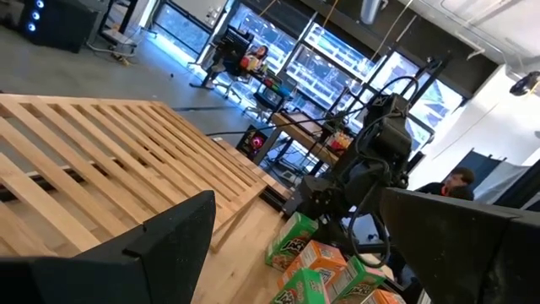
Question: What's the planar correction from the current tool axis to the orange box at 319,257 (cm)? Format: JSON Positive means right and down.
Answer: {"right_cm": 7.0, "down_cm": 27.7}

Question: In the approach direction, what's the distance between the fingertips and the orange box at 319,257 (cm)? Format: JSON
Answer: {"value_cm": 29.0}

